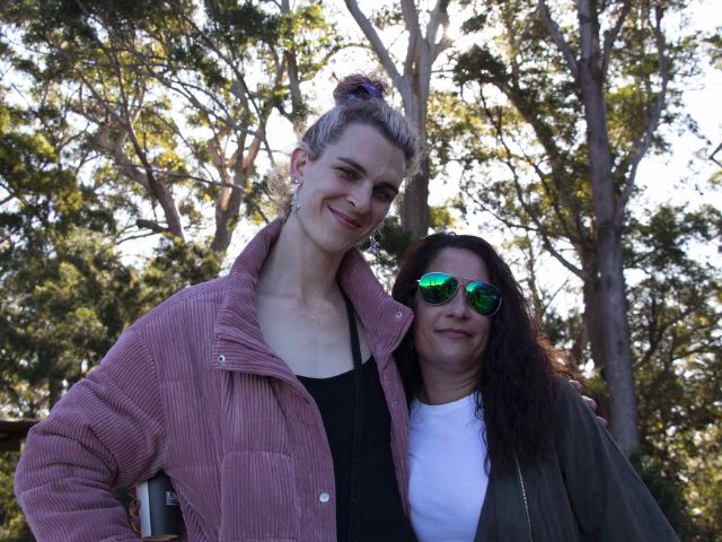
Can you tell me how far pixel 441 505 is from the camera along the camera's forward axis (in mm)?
2168

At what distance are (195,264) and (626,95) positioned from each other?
315 inches

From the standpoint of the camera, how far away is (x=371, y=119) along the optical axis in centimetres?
221

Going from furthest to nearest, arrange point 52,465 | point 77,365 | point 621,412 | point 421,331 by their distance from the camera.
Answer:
point 77,365 > point 621,412 > point 421,331 > point 52,465

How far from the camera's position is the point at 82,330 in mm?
14648

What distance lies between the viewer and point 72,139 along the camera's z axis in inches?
731

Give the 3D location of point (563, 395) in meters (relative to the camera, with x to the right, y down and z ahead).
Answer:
(0.49, 0.30, 2.32)

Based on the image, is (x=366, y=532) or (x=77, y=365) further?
(x=77, y=365)

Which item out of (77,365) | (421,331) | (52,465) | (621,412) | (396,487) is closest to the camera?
(52,465)

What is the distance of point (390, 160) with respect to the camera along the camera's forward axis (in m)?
2.19

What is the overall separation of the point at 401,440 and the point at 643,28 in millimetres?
14275

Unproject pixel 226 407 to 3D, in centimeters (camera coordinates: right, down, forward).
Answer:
(-26, 27, 188)

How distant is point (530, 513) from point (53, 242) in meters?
15.4

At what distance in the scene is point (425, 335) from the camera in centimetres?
245

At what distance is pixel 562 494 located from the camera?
2176mm

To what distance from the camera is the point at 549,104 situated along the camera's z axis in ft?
51.0

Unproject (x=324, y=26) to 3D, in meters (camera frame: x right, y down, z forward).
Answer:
(-0.54, -3.57, 14.05)

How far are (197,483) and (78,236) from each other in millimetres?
14954

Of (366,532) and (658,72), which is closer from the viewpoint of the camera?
(366,532)

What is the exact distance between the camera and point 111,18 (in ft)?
46.0

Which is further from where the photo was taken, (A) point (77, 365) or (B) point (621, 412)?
(A) point (77, 365)

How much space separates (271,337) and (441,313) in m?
0.51

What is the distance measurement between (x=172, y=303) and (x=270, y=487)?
1.51 ft
